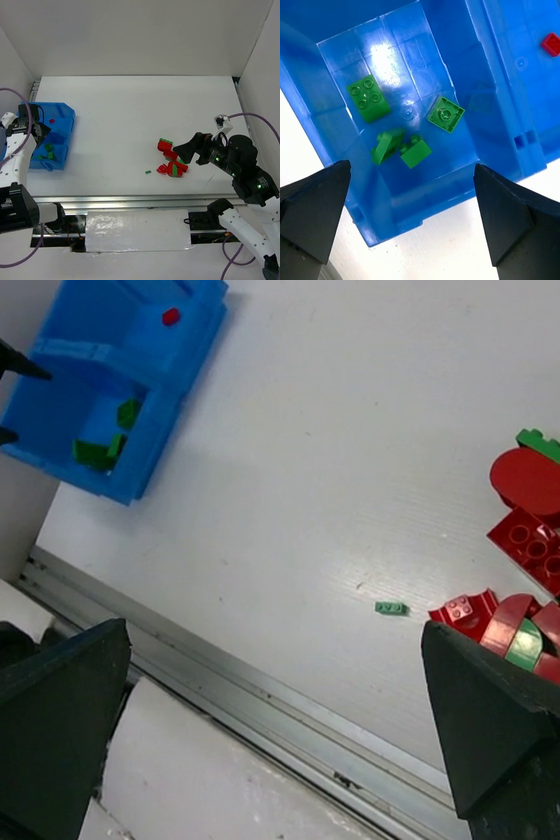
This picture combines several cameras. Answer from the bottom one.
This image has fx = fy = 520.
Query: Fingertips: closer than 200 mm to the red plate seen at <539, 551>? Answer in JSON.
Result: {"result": false}
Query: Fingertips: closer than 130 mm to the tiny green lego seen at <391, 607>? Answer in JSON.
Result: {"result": false}
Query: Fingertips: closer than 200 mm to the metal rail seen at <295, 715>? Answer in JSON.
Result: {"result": false}
